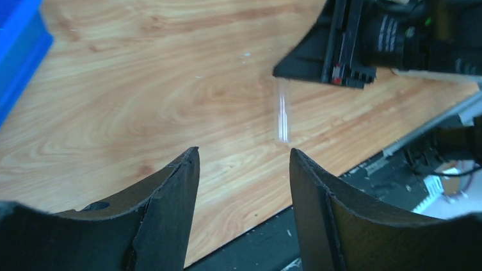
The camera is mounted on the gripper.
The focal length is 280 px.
Query: Given the gripper's current pointing direction, how far ahead of the fingertips is the small tube at (283, 91)?
[a] 14 cm
[b] 20 cm
[c] 9 cm
Result: b
Query: In this wrist-cam shot, is the small tube at (283, 91) right of the fingers?
[a] Yes
[b] No
Result: a
